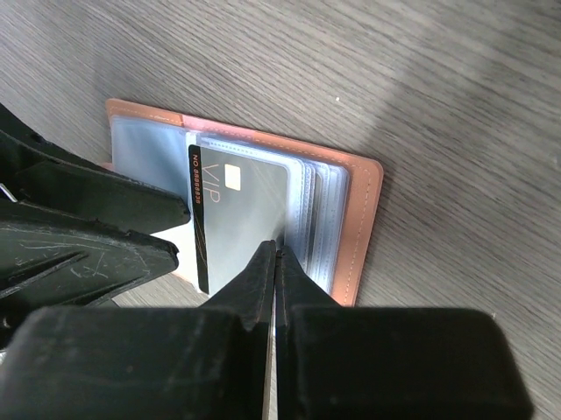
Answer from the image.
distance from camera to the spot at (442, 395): 2.9 cm
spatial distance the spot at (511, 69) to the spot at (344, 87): 5.1 cm
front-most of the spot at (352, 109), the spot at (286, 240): the spot at (352, 109)
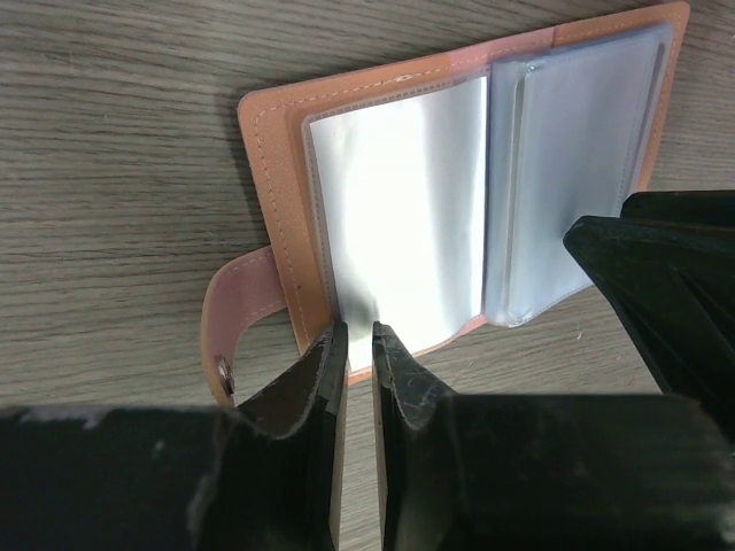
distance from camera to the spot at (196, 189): 11.5 cm
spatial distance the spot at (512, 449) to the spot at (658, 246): 12.6 cm
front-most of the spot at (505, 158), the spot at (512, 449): the spot at (512, 449)
